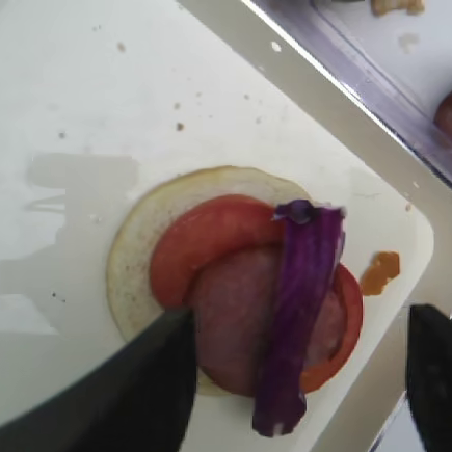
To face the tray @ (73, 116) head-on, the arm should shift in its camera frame up.
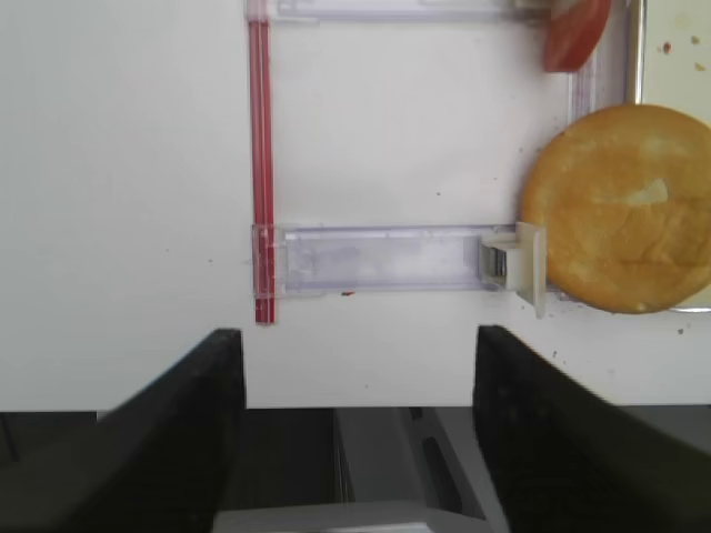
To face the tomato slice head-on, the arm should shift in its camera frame up.
